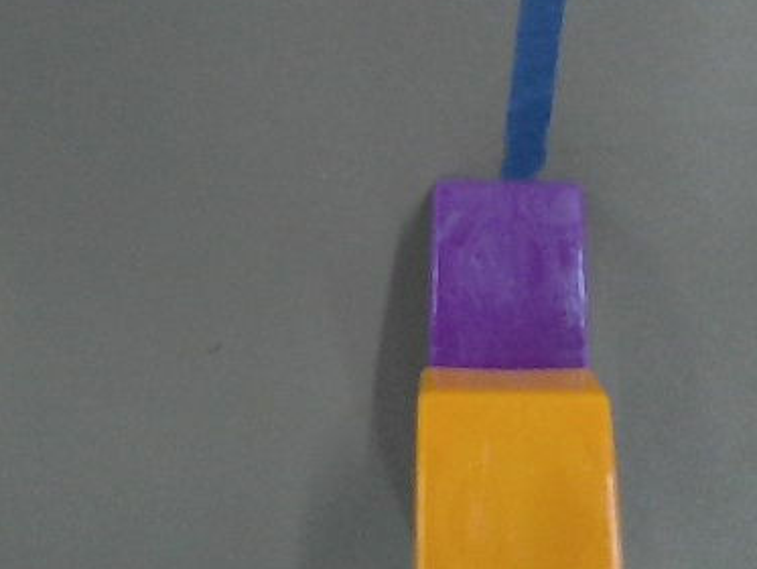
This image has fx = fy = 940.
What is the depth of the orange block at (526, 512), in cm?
15.2
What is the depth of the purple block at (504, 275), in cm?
19.2
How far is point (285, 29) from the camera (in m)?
0.212
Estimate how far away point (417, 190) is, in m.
0.213
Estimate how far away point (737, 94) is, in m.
0.210
